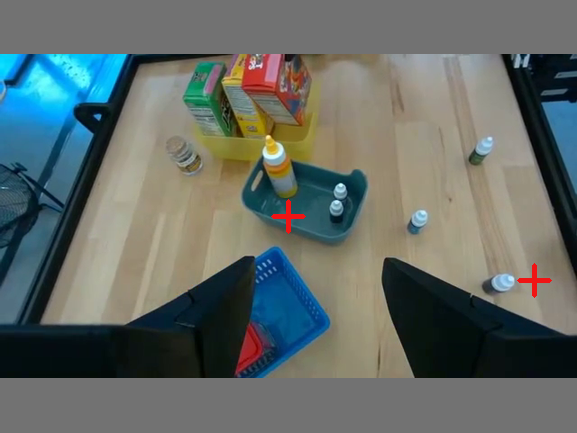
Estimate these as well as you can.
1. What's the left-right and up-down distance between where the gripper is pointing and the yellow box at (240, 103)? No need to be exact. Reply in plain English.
The offset is 8 centimetres to the left and 7 centimetres up.
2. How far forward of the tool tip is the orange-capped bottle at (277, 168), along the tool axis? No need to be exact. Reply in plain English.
That'd be 28 centimetres.
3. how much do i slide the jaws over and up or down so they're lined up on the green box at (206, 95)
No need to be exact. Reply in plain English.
It needs 12 centimetres to the left and 8 centimetres up.
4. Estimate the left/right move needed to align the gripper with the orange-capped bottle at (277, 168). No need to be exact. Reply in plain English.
I'd say 3 centimetres to the left.
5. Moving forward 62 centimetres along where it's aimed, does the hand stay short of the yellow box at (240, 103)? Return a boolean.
false
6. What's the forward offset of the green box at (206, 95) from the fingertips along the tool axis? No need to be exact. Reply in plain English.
That'd be 32 centimetres.
